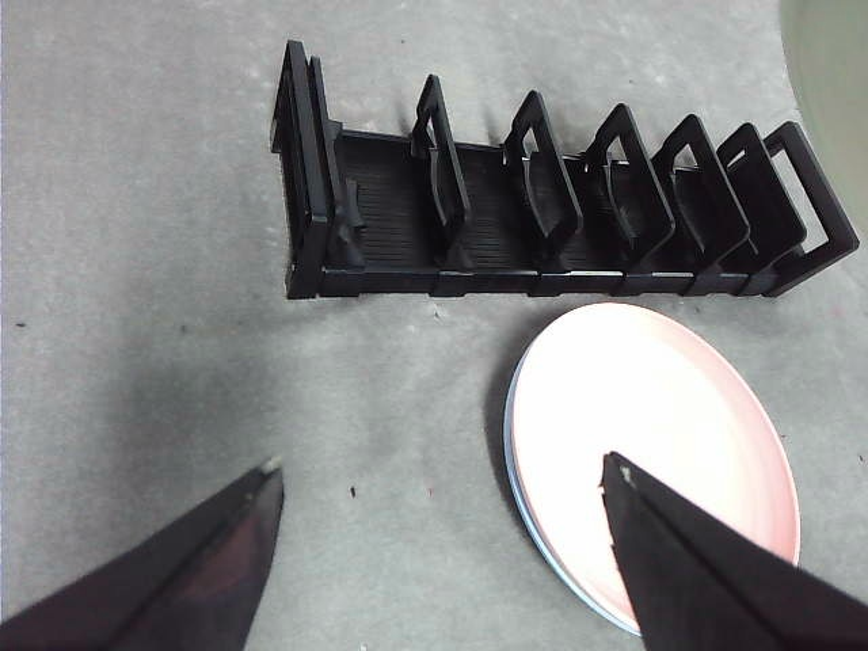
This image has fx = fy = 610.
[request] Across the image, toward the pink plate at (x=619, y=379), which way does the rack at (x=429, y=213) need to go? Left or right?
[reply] right
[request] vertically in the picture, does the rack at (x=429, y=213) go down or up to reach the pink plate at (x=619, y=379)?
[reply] down
